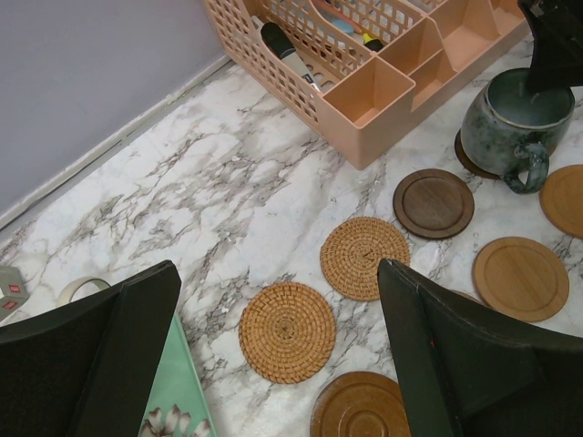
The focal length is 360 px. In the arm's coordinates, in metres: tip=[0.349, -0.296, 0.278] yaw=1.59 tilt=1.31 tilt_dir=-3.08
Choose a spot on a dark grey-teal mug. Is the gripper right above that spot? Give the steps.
Dark grey-teal mug: at (513, 127)
Going straight down, the gripper lands at: (329, 340)
Error right in the picture ≈ 0.191 m
Error up in the picture ≈ 0.174 m
Picture right, in the arm's axes = (cos(yaw), sin(yaw)) = (cos(1.59), sin(1.59)) = (-0.019, 1.000)
Picture up, in the arm's axes = (-sin(yaw), cos(yaw)) = (-1.000, -0.019)
Move = error right × picture right + error up × picture up = 0.191 × (-0.019, 1.000) + 0.174 × (-1.000, -0.019) = (-0.178, 0.188) m
Goal = tip + move = (0.349, -0.296) + (-0.178, 0.188) = (0.171, -0.108) m
Distance to move = √((-0.178)² + 0.188²) = 0.259 m
Lined up (within 0.02 m)? 0.259 ≥ 0.02, so no
